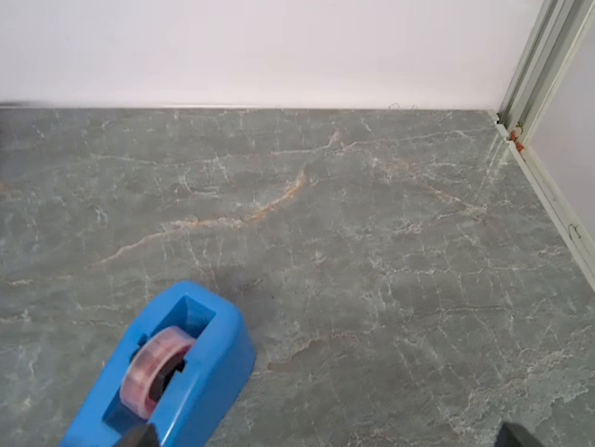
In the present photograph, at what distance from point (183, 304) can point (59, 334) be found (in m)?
0.10

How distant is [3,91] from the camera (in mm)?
455

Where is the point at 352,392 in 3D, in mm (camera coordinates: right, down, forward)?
(35, 98, 242)

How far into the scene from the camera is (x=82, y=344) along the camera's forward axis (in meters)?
0.26

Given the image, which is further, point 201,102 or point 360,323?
point 201,102

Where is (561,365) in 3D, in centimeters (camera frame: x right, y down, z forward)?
(17.9, 8.9, 25.3)

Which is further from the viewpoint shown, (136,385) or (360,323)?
(360,323)

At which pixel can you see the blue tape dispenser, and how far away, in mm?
(172, 371), 202 mm

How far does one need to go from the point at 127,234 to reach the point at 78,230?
0.04 meters

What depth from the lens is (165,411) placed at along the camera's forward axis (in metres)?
0.20

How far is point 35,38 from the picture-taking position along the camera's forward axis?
41.7 cm

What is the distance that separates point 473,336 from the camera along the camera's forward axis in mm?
266

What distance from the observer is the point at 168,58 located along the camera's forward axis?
0.43 metres

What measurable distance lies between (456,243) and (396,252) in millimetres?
53

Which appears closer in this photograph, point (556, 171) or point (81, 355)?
point (81, 355)

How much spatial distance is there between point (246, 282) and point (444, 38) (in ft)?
1.05

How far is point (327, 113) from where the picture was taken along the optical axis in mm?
436

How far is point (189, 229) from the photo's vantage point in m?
0.33
